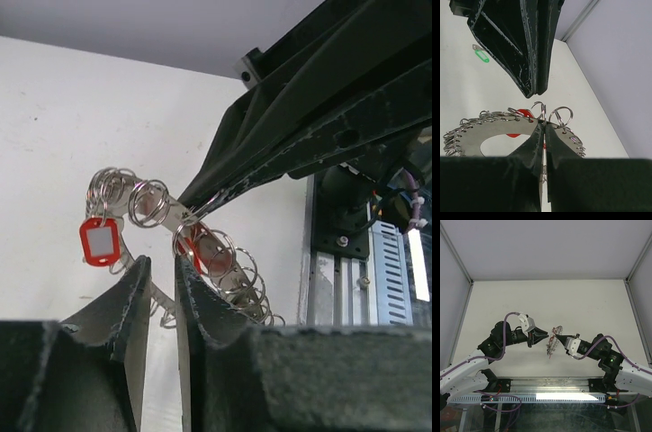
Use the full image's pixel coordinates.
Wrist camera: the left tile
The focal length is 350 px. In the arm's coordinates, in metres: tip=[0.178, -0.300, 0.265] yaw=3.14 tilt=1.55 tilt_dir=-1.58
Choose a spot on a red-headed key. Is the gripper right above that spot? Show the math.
Red-headed key: pixel (98, 241)
Spot straight below the gripper: (161, 394)
Offset right in the picture ≈ -0.036 m
Offset up in the picture ≈ 0.031 m
Picture right, in the arm's axes = (cos(yaw), sin(yaw)) = (cos(3.14), sin(3.14)) = (-1.000, 0.002)
Picture up, in the arm's axes = (-sin(yaw), cos(yaw)) = (-0.002, -1.000)
Move = offset right * picture right + offset up * picture up = -0.036 * (-1.000, 0.002) + 0.031 * (-0.002, -1.000) = (0.036, -0.031) m
Target = tip + move = (0.178, -0.300) + (0.036, -0.031) = (0.214, -0.331) m
Distance to move = sqrt(0.036^2 + (-0.031)^2) = 0.048 m
Lined up (within 0.02 m)? 0.048 >= 0.02, so no
